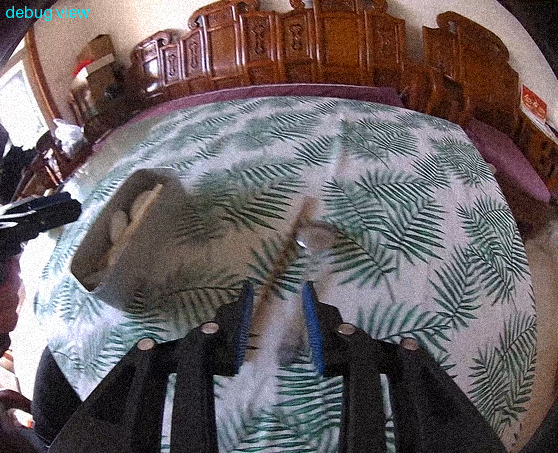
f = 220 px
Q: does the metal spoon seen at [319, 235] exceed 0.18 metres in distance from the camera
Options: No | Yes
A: Yes
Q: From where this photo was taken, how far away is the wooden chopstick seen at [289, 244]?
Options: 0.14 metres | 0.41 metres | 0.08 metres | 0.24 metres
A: 0.24 metres
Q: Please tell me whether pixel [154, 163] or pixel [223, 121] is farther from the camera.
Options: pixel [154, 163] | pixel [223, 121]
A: pixel [223, 121]
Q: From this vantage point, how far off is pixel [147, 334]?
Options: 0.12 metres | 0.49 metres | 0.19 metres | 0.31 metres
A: 0.19 metres
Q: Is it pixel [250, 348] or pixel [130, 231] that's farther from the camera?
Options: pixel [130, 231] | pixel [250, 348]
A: pixel [130, 231]
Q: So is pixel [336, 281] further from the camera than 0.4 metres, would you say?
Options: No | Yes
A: No
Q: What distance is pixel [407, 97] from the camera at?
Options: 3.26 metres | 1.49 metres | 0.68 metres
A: 0.68 metres
